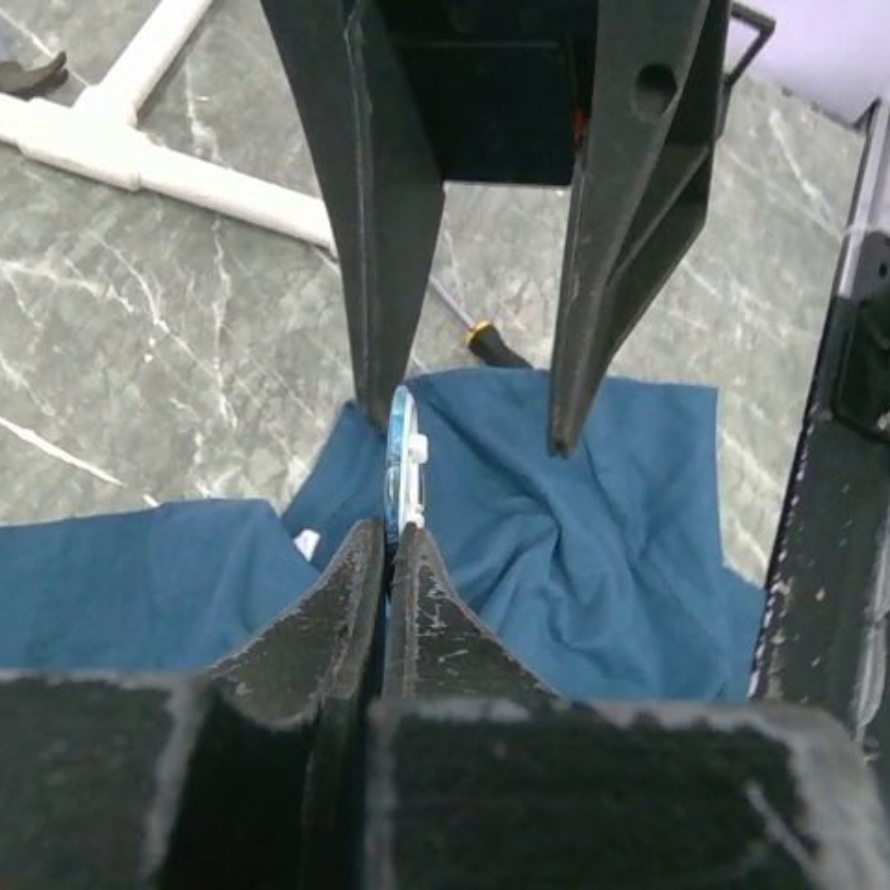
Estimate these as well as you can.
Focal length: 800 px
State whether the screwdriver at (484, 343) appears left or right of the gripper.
right

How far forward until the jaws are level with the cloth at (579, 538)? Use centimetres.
14.5 cm

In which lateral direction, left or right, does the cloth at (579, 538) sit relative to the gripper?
right

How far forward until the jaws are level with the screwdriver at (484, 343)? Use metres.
0.263 m

